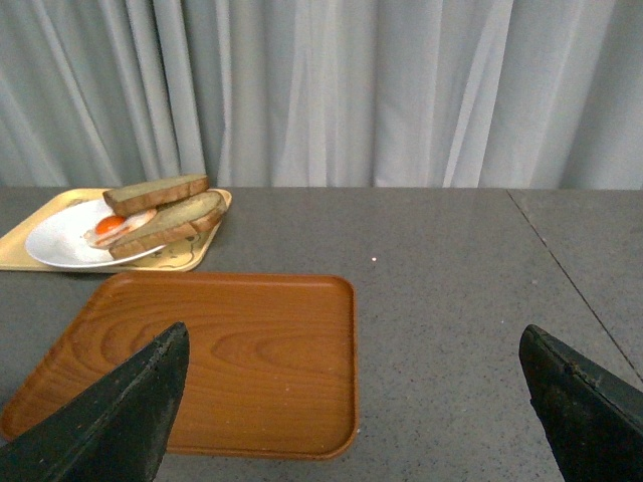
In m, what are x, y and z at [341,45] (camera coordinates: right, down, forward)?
(0.029, -0.298, 0.591)

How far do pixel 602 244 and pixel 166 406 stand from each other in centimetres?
64.0

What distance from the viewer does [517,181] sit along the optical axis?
0.681 metres

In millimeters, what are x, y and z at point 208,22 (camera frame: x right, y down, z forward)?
(-165, -324, 576)

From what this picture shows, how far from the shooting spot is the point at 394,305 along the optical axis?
0.458 m

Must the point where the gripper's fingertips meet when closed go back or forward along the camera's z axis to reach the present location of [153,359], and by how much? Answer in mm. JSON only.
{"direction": "back", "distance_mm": 19}

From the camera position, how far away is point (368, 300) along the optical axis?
465 millimetres

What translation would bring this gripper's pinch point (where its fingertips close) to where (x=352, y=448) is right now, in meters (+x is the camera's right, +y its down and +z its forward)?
(0.016, 0.140, 0.220)

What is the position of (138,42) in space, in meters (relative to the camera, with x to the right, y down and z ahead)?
(-0.271, -0.300, 0.584)

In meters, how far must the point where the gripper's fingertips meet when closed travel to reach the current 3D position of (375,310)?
0.359

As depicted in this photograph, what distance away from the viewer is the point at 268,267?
52.5cm

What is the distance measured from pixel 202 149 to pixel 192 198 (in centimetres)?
16.0

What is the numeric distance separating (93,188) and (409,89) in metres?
0.587

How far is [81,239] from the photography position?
1.910 ft

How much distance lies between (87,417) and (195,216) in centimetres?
49.4

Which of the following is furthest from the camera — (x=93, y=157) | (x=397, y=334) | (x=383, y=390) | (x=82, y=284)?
(x=93, y=157)

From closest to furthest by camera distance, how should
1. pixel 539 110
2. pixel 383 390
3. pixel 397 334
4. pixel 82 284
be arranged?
1. pixel 383 390
2. pixel 397 334
3. pixel 82 284
4. pixel 539 110

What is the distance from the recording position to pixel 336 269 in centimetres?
51.7

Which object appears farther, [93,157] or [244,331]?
[93,157]

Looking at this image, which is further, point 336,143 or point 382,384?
point 336,143

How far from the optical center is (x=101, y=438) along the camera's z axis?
0.066m

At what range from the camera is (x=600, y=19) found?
1.847 feet

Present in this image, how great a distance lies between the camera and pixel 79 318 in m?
0.441

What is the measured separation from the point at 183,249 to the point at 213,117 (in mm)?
242

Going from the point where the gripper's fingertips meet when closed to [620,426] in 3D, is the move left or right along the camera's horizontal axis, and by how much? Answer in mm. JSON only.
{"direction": "right", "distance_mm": 45}

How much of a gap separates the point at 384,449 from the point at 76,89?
0.692 metres

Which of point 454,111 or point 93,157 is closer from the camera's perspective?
point 454,111
